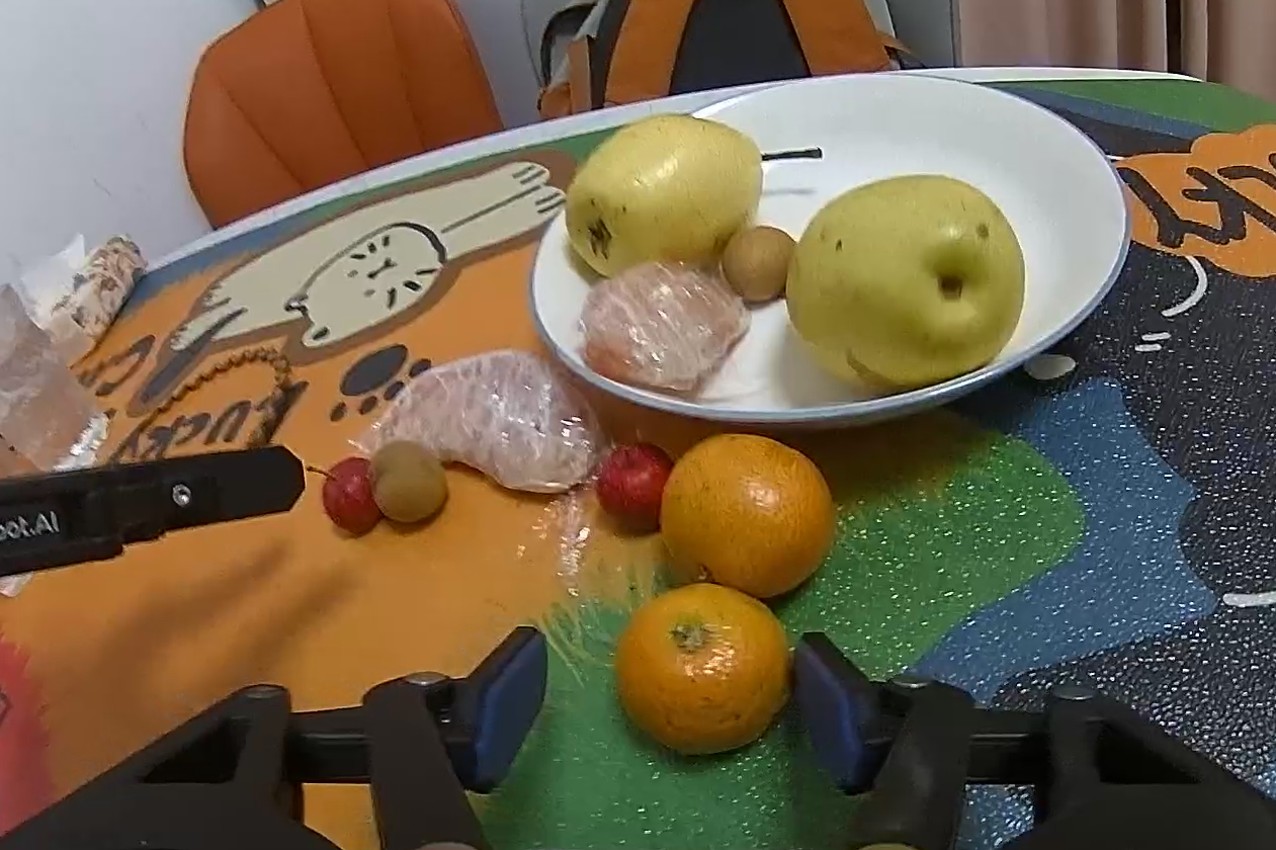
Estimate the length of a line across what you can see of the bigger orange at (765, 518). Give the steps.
Actual size: about 4.3 cm
Edges: (662, 491), (833, 537)
Size in pixels = sqrt((833 - 662)^2 + (537 - 491)^2) = 177 px
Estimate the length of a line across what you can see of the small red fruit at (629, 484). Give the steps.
Actual size: about 2.6 cm
Edges: (620, 529), (639, 444)
Size in pixels = sqrt((639 - 620)^2 + (529 - 444)^2) = 87 px
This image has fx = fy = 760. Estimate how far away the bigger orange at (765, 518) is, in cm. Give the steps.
Depth = focal length * actual size / size in pixels = 760 * 4.3 / 177 = 18.5 cm
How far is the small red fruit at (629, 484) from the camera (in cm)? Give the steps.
Depth = focal length * actual size / size in pixels = 760 * 2.6 / 87 = 22.7 cm
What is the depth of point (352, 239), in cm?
44.8
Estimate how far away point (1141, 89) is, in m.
0.309
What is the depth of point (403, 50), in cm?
89.6
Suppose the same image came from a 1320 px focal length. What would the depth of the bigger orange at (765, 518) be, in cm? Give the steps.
Depth = focal length * actual size / size in pixels = 1320 * 4.3 / 177 = 32.1 cm
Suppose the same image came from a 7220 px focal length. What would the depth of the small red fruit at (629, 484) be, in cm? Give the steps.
Depth = focal length * actual size / size in pixels = 7220 * 2.6 / 87 = 215.8 cm
